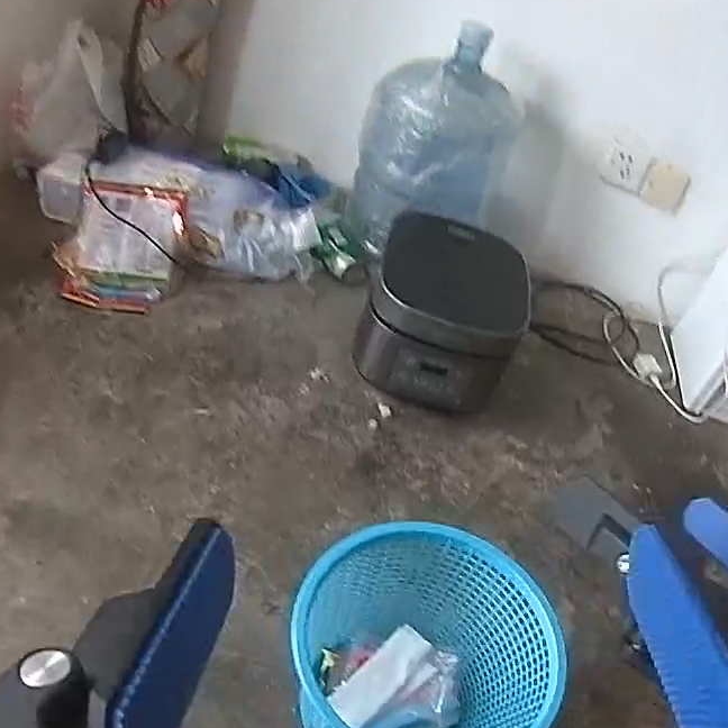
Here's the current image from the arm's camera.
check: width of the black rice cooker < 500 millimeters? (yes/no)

yes

